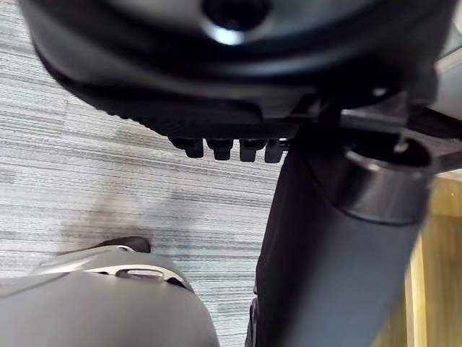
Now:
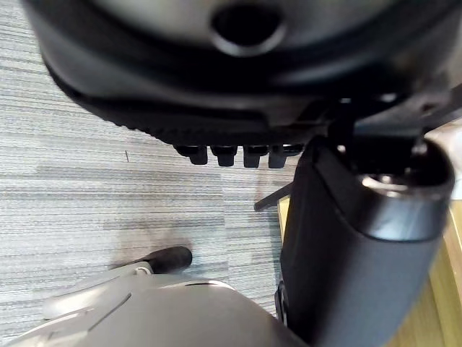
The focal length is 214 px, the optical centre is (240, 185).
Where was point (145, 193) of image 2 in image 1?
[211, 168]
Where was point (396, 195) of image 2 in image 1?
moved
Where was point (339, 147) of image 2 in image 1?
moved
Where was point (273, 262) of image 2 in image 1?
hidden
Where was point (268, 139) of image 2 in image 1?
on the gripper
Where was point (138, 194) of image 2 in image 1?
[205, 168]
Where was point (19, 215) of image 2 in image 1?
[99, 175]
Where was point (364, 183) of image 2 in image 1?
moved
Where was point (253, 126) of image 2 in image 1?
on the gripper
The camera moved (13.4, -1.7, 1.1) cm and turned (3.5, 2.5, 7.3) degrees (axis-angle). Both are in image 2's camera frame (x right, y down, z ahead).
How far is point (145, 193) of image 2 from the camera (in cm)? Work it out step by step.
In image 1: (211, 168)
Lens distortion: small
Corrected for the turn = (211, 168) rotated by (-3.5, -2.5, -7.3) degrees = (200, 185)
Shift in x = 200 - 145 = 55 px
Pixels from centre = 200 - 240 = -40 px
Depth = (focal length · move right - pixels from centre · move ahead) / shift = (214 · 13.4 - (-40) · 1.1) / 55 = (2867.6 - (-44)) / 55 = 2911.6 / 55 = 52.9 cm
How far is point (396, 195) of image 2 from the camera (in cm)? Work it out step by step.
In image 1: it moved, so can't triangulate
Depth ≈ 3.9 cm
